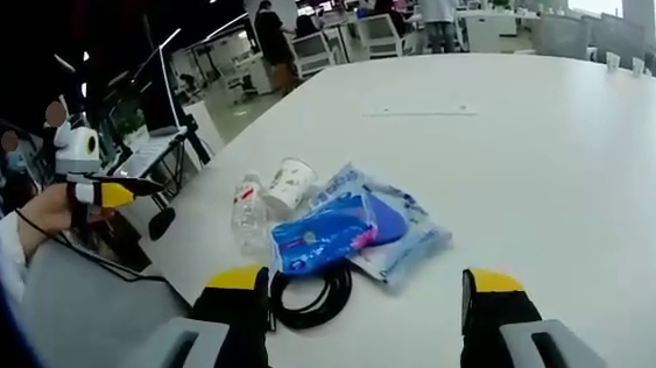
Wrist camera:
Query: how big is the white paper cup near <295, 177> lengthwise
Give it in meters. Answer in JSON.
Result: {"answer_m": 0.095}
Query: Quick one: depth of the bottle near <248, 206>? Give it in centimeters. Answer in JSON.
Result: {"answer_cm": 36.7}
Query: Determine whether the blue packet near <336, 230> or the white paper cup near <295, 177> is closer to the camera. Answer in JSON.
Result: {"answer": "blue packet"}
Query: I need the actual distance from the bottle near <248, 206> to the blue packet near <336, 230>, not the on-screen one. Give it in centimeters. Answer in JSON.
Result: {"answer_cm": 16.2}
